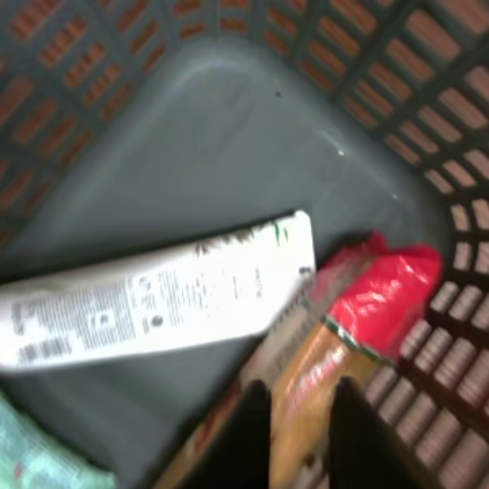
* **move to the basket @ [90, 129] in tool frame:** left by 115 mm, up by 22 mm, forward by 182 mm
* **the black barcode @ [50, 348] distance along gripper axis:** 117 mm
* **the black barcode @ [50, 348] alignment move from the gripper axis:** left by 130 mm, down by 82 mm
